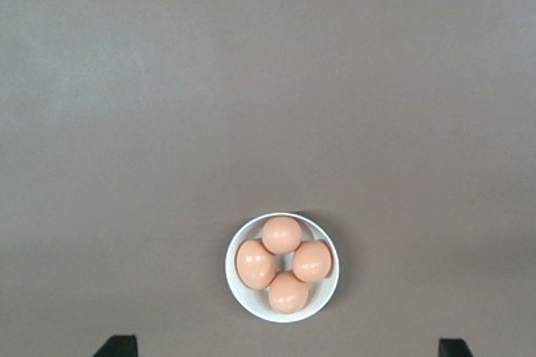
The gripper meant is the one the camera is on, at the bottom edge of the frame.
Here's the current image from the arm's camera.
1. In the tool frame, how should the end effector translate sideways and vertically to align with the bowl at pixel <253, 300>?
63 millimeters left and 130 millimeters down.
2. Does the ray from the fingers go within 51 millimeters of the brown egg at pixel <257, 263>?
No.
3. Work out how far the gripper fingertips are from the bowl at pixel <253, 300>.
397 millimeters.
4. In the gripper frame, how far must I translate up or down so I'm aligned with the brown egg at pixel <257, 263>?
87 millimeters down.
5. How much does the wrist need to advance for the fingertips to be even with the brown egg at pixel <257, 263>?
361 millimeters.
